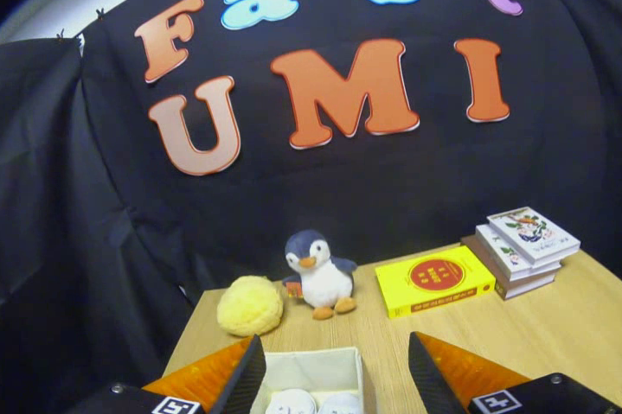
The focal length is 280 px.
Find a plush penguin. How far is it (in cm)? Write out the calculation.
Location: (322, 269)
Edges: (300, 281), (350, 261)
Apparent size = sqrt((350 - 300)^2 + (281 - 261)^2) = 54 px
Physical size: about 12.2 cm
Distance from the camera = focal length * physical size / apparent size = 280 * 12.2 / 54 = 63.3 cm
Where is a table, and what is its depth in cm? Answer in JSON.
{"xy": [548, 326], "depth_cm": 43.0}
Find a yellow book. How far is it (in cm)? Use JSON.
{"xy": [433, 281], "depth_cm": 61.9}
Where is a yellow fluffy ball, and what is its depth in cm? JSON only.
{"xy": [250, 305], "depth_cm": 57.1}
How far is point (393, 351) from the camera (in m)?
0.493
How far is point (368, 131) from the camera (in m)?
0.728
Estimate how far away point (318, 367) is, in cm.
36.5
